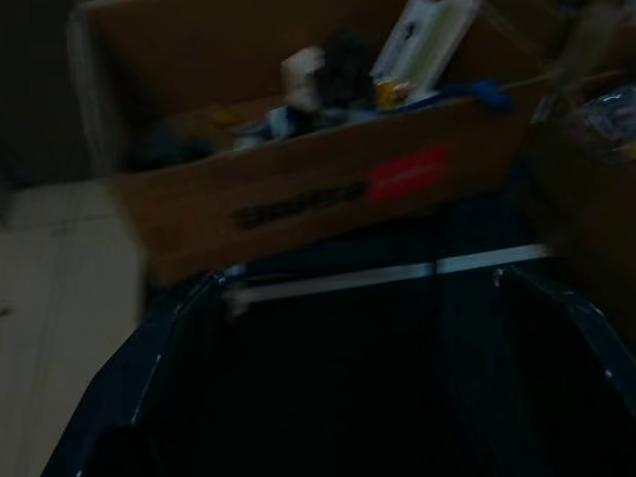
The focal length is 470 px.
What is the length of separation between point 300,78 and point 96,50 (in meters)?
0.26

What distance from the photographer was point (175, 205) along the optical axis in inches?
16.56

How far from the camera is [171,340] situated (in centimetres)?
7.7

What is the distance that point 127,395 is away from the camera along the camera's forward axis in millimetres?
69

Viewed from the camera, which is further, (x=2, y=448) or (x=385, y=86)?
(x=2, y=448)

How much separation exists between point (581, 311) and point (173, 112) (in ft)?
2.26

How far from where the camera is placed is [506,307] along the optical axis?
10.2 cm

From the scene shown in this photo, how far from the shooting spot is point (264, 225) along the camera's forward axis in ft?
1.62

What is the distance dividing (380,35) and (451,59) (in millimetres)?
138

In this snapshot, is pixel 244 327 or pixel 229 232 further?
pixel 244 327

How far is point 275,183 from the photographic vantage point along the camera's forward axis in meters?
0.44

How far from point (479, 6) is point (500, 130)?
0.18 m

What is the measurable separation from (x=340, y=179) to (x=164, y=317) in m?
0.40

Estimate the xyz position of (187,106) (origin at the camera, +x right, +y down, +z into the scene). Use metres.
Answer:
(-0.192, -0.195, 0.690)

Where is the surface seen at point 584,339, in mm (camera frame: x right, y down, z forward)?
(44, 17, 77)

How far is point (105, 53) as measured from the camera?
58.5 centimetres

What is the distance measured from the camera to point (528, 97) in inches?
18.70

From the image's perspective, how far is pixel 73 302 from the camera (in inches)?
39.04

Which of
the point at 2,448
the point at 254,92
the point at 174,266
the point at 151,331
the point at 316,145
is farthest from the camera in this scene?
the point at 2,448

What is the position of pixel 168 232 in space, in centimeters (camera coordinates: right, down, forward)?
(-14.1, -0.6, 44.8)

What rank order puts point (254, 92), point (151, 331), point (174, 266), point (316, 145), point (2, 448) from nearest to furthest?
1. point (151, 331)
2. point (316, 145)
3. point (174, 266)
4. point (254, 92)
5. point (2, 448)

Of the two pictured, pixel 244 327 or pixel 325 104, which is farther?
pixel 244 327

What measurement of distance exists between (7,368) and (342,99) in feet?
2.74
